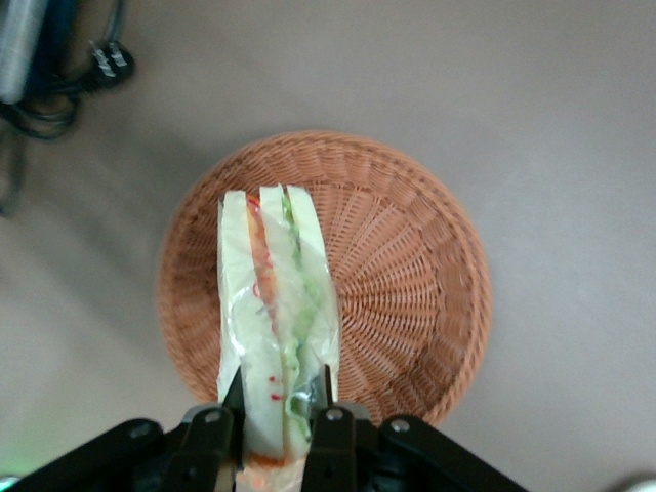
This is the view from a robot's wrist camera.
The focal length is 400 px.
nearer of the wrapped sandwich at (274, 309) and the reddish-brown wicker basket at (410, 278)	wrapped sandwich
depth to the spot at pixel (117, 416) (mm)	456
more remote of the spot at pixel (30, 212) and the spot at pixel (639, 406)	spot at pixel (30, 212)
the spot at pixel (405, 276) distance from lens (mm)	367
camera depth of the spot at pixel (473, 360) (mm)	330
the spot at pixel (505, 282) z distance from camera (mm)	369
